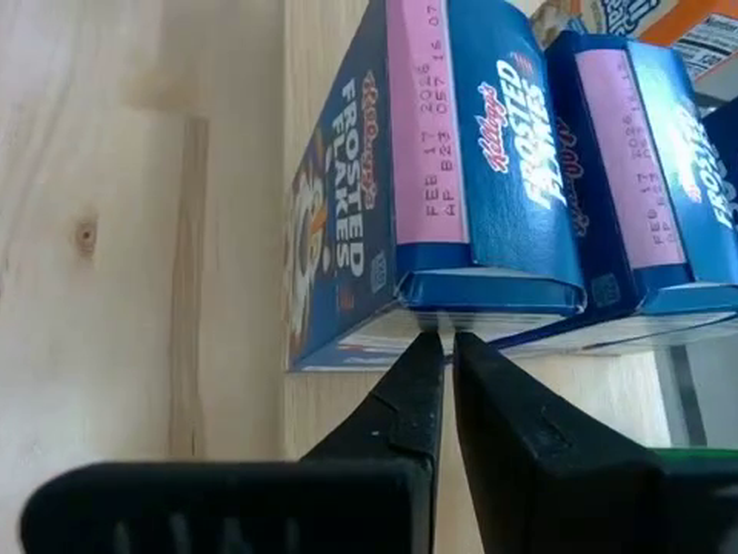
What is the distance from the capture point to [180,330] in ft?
0.745

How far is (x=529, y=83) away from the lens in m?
0.104

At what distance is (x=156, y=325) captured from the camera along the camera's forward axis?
225mm

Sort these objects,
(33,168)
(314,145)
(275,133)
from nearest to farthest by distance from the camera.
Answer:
(314,145), (33,168), (275,133)

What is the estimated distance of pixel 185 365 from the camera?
0.223 meters

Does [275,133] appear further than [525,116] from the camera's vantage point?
Yes

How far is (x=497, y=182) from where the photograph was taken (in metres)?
0.092

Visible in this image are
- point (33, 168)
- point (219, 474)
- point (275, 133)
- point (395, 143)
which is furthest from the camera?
point (275, 133)

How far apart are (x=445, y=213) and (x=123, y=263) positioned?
0.604ft

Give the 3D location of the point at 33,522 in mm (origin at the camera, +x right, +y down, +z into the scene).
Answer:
(-24, 17, 37)

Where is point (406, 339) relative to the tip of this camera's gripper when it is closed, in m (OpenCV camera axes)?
(-0.011, -0.003, 0.013)

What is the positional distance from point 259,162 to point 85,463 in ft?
0.500

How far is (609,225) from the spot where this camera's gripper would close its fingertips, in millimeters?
45

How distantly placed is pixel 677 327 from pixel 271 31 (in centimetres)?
25.7

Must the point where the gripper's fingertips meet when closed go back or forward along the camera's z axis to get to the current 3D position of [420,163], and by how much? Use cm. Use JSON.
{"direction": "back", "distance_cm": 1.8}

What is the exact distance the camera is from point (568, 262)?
3.75 inches

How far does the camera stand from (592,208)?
4.45 inches

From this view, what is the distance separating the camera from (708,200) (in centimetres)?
11.1

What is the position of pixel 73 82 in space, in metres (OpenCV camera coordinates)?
(-0.136, -0.090, 0.242)

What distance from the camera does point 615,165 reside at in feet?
0.361

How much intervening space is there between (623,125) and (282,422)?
0.151 metres

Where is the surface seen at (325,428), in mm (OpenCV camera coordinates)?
(-16, 57, 192)

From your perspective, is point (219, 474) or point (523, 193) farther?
point (523, 193)

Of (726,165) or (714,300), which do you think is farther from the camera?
(726,165)

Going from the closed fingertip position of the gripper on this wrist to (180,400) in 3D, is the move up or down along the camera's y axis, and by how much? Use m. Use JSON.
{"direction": "down", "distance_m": 0.034}

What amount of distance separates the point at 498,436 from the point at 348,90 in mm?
88

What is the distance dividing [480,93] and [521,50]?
0.064 ft
